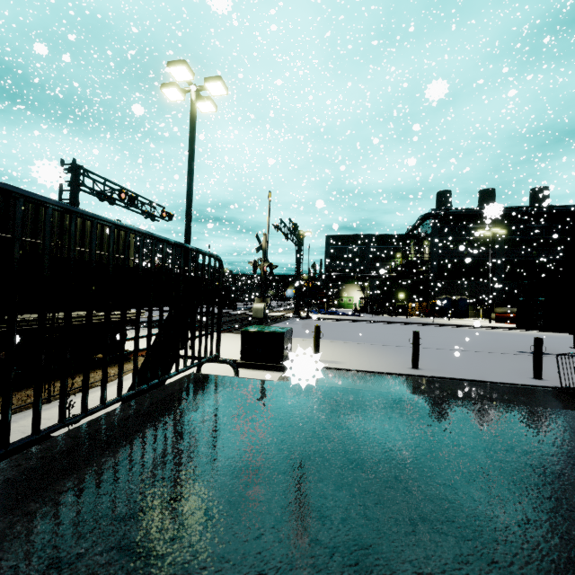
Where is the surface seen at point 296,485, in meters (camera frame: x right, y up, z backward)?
(0.03, -0.71, -1.02)

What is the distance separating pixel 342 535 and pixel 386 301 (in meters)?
42.8

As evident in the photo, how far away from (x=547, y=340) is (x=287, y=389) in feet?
82.1

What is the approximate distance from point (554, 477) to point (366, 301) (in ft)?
147

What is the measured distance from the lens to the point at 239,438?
4.39 ft

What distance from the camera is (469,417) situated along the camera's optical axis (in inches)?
66.2

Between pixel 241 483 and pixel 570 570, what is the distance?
93 cm

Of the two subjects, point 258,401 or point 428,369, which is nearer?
point 258,401

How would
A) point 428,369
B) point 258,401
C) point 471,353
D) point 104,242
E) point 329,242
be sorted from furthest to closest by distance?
point 329,242
point 471,353
point 428,369
point 104,242
point 258,401

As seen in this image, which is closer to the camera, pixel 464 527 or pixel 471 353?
pixel 464 527

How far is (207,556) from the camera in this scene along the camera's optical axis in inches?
29.0

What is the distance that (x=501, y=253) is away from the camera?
38031mm

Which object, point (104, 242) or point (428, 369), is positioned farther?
point (428, 369)

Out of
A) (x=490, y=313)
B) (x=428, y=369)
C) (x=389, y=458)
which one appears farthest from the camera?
(x=490, y=313)

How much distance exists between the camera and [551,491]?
3.40 feet

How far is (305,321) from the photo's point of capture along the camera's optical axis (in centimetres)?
2764

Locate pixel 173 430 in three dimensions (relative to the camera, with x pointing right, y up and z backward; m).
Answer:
(-0.55, -0.70, -1.39)

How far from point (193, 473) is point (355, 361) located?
908 centimetres

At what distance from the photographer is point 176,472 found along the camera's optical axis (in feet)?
3.53

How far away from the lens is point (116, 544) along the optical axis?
2.49 feet

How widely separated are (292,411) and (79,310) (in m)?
1.58

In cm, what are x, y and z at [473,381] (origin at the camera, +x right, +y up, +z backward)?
(509, -258, -789)

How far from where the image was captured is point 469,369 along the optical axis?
355 inches
